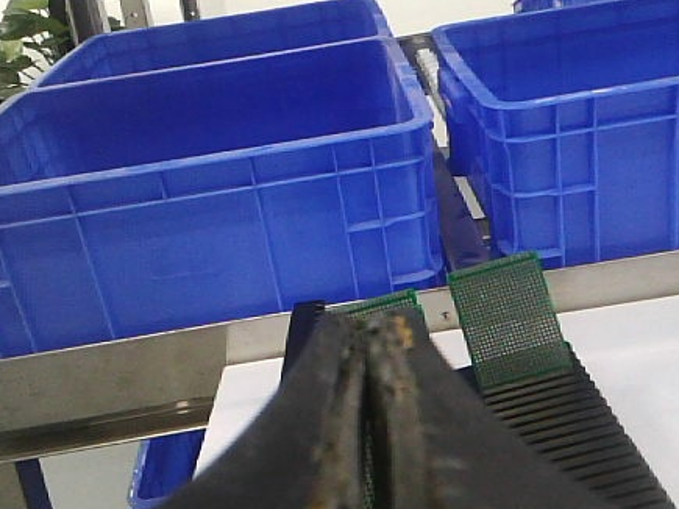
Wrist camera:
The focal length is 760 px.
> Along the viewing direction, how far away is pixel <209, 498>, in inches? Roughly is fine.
3 in
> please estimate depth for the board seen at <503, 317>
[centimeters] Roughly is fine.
49 cm
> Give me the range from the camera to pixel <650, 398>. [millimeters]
498 mm
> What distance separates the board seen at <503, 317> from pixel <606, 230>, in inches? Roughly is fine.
7 in
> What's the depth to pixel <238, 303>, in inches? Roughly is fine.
25 in
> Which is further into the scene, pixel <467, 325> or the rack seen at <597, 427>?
pixel <467, 325>
